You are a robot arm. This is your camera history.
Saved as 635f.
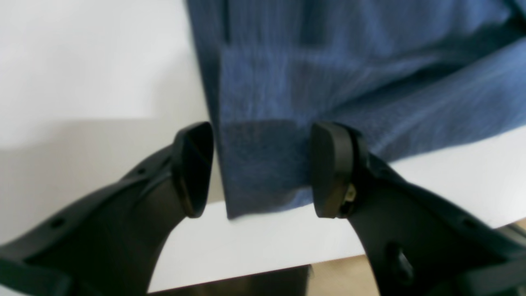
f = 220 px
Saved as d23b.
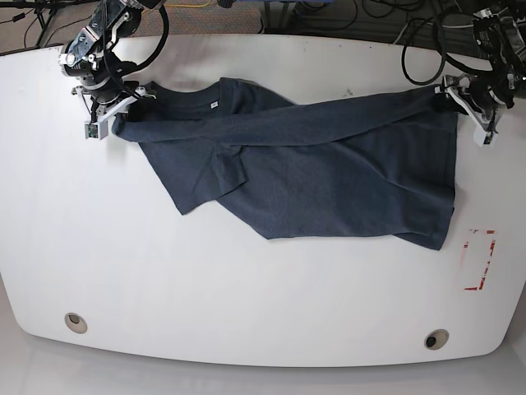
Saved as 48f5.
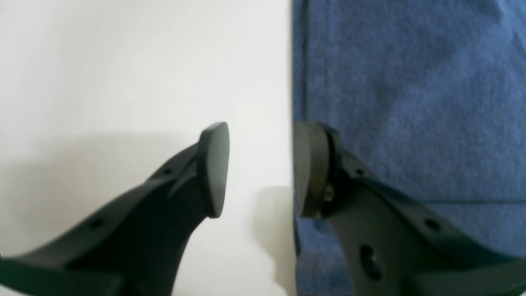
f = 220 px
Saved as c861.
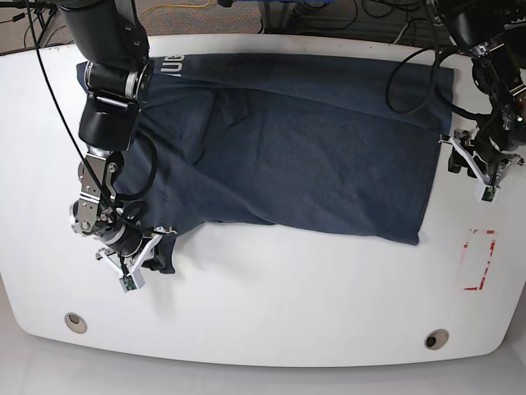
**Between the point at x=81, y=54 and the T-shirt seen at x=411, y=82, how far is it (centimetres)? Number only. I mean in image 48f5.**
27.9

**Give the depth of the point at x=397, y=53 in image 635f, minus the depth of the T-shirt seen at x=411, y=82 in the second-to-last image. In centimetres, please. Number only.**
-3.9

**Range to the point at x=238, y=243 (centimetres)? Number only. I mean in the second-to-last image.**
19.3

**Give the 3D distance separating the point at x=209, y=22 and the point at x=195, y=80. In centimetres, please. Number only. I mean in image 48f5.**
4.8

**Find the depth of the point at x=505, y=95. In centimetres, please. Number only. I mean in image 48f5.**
16.6

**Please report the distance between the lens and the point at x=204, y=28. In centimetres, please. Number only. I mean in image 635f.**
10.8

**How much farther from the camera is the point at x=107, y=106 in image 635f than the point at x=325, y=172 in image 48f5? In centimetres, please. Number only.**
2.4

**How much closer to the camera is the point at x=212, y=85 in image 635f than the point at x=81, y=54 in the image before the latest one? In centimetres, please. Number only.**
8.1

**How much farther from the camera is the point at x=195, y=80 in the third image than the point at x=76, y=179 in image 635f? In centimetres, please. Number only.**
7.3

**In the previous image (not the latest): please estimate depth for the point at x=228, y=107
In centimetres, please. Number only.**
18.6

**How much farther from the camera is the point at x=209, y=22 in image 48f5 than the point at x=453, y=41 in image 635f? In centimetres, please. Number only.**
4.6

